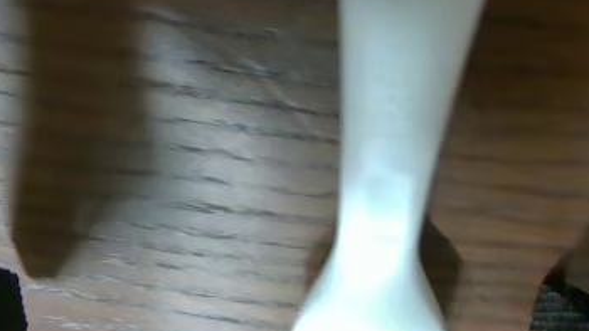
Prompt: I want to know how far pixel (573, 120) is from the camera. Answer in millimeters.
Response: 77

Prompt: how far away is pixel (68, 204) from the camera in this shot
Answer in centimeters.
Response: 9.1

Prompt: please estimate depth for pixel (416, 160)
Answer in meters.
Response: 0.082

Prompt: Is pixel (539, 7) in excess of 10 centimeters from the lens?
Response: no

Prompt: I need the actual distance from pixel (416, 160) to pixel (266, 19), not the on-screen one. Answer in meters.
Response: 0.031

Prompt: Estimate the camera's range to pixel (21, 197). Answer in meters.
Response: 0.091

